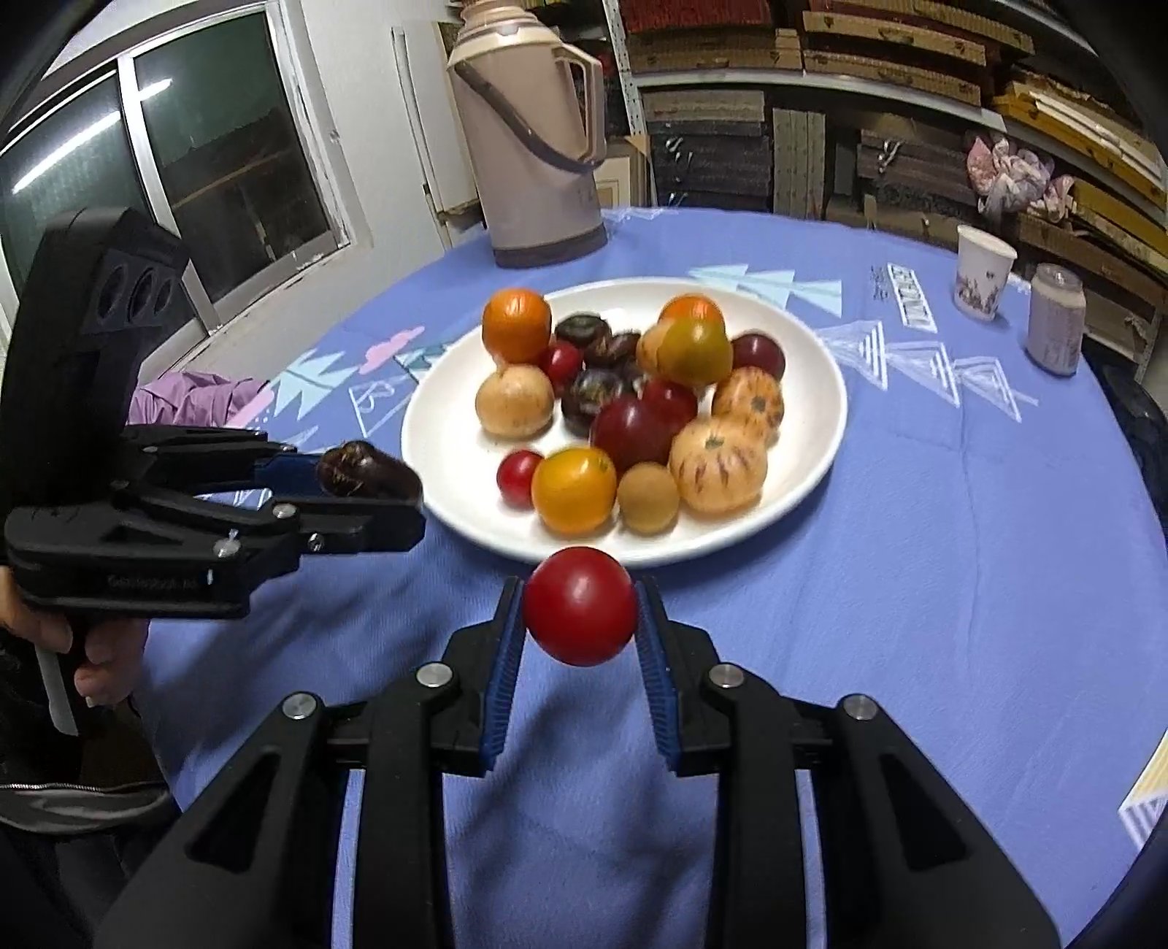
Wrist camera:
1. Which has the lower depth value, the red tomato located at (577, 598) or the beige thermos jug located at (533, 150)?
The red tomato.
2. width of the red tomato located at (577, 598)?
3.0cm.
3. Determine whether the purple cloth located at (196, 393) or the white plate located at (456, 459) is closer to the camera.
The white plate.
